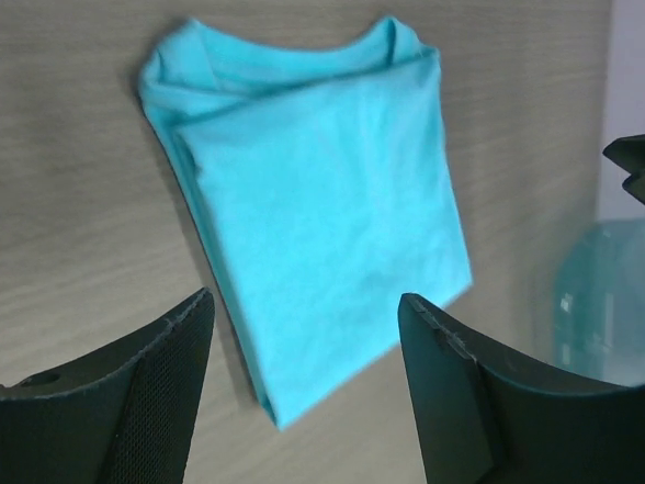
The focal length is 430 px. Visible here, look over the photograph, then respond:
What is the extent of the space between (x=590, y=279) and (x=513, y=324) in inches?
9.60

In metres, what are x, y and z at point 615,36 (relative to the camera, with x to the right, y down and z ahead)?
(0.429, -0.301, 0.628)

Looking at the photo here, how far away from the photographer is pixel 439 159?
34.4 centimetres

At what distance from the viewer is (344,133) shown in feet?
0.924

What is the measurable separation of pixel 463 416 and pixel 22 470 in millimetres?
75

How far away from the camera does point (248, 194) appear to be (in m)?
0.239

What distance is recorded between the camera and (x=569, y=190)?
601 mm

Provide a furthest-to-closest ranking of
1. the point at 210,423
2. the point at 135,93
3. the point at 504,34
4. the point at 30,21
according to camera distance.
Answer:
the point at 504,34 → the point at 210,423 → the point at 135,93 → the point at 30,21

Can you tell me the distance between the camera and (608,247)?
0.677m

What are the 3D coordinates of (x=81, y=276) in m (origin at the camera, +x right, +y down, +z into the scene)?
(-0.120, 0.017, 0.211)

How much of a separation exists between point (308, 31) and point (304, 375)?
8.80 inches

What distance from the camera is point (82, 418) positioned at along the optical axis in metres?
0.061

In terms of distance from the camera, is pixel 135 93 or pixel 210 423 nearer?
pixel 135 93

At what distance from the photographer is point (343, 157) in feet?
0.932

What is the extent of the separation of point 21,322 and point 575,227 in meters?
0.682

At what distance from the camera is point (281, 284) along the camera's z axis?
0.266m

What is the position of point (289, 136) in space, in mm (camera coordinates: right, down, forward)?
(-20, -62, 252)

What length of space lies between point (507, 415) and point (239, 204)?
7.50 inches

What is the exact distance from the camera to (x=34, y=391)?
62 mm

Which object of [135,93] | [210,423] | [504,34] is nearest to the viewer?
[135,93]

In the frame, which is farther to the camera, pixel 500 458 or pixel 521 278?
pixel 521 278

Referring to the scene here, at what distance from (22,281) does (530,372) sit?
8.35 inches

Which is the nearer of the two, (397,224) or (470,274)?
(397,224)
